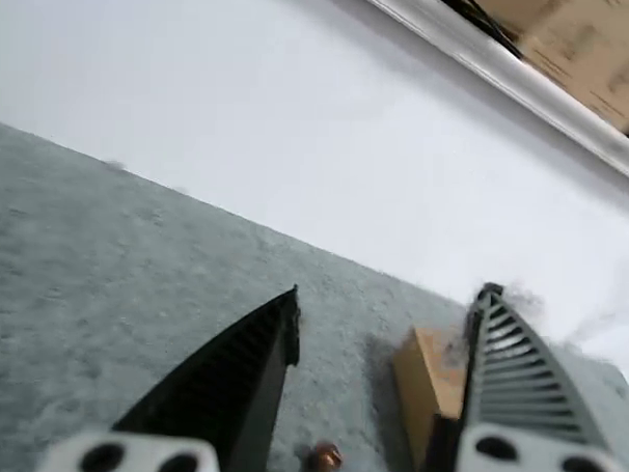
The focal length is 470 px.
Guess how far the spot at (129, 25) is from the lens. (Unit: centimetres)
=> ~37.4cm
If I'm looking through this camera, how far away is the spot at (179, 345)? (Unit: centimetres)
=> ~29.6cm
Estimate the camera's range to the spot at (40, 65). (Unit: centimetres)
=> ~38.0cm
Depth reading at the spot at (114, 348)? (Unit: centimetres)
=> ~26.9cm
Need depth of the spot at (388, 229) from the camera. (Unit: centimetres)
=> ~52.4cm
